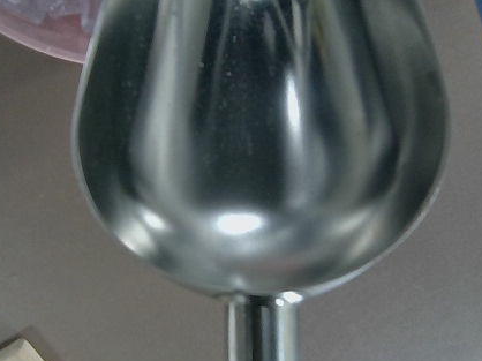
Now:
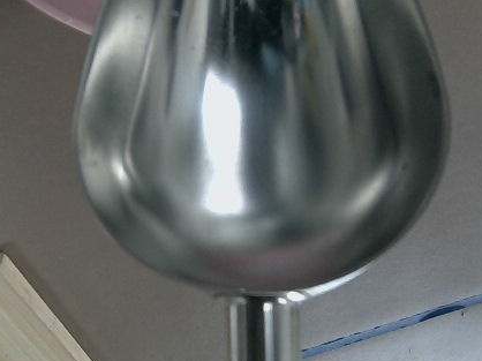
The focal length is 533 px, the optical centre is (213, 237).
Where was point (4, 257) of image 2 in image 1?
[23, 342]
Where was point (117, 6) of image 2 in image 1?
moved
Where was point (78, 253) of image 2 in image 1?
[100, 330]
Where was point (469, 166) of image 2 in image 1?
out of view
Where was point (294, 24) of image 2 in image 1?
moved
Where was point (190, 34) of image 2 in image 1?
moved
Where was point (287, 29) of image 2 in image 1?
moved
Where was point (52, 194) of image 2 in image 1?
[67, 268]
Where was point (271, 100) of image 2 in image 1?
moved
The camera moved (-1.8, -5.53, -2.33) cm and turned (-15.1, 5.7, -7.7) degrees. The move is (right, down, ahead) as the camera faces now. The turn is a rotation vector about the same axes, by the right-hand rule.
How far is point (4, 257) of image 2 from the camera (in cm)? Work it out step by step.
In image 1: (23, 342)
Lens distortion: small
With the camera's turn undone = (23, 342) rotated by (15.1, -5.7, 7.7) degrees = (-40, 171)
Disparity in y = 171 - 257 = -86 px
Pixels from centre = 171 - 237 = -66 px
Depth = (focal length * move down - pixels from centre * move ahead) / disparity = (533 * (-5.53) - (-66) * (-2.33)) / (-86) = (-2947.49 - 153.78) / (-86) = -3101.27 / (-86) = 36.1 cm
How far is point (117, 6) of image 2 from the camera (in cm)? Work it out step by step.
In image 1: it moved, so can't triangulate
Depth by eye: about 12.1 cm
